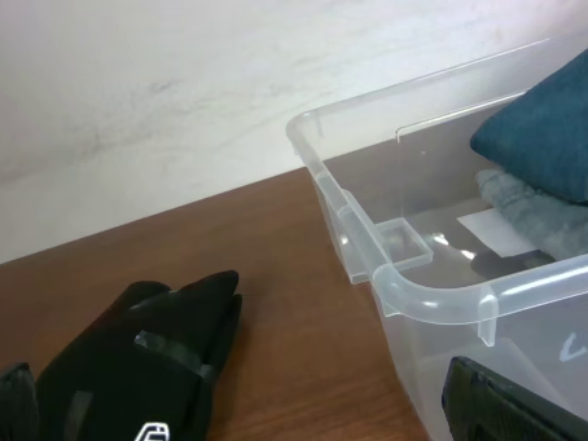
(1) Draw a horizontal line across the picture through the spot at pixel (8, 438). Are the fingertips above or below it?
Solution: The fingertips appear above the spot at pixel (8, 438) in the picture.
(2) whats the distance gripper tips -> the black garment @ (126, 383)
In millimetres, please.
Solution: The black garment @ (126, 383) is 202mm away.
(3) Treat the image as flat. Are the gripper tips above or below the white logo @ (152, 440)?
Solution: In the image, the gripper tips are above the white logo @ (152, 440).
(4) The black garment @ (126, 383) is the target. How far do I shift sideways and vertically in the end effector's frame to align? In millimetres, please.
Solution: It's 75mm to the left and 134mm down.
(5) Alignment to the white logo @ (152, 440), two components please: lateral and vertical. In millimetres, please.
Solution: Go 53mm to the left and 145mm down.
